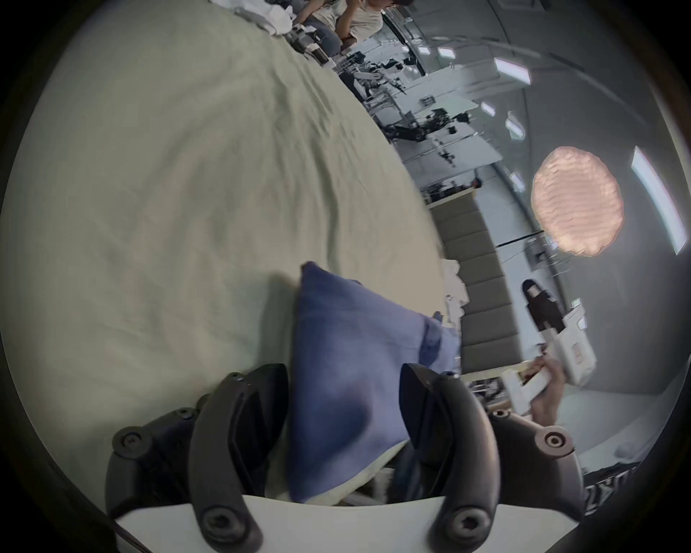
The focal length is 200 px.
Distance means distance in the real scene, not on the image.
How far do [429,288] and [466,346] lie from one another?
672 mm

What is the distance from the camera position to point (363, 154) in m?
0.378

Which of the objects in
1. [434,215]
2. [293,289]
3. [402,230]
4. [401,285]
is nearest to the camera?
[293,289]

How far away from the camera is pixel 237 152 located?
0.375 ft

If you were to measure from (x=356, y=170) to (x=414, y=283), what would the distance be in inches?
9.71

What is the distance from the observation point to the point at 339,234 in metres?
0.201

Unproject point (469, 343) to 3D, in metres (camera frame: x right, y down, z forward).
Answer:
(0.659, 0.357, 0.929)

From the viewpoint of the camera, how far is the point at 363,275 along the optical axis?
0.725 feet

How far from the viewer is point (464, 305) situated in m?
1.016

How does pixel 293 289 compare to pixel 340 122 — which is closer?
pixel 293 289

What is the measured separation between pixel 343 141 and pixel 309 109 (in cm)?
8.6

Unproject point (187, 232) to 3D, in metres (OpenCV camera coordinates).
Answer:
(-0.077, -0.022, 0.079)

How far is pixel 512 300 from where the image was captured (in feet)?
2.834

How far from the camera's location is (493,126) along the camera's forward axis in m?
4.922

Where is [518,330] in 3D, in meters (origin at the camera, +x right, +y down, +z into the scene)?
(0.900, 0.280, 0.792)

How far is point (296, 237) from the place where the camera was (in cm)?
14.7

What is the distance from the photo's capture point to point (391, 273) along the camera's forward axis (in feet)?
0.987

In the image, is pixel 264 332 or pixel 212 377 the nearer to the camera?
pixel 212 377

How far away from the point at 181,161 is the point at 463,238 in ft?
4.462

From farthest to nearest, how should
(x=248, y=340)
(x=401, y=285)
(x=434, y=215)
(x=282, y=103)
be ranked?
(x=434, y=215)
(x=401, y=285)
(x=282, y=103)
(x=248, y=340)

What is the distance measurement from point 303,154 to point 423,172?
133.80 inches

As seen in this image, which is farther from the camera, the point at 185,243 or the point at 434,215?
the point at 434,215

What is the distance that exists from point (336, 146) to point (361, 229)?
14.3 centimetres
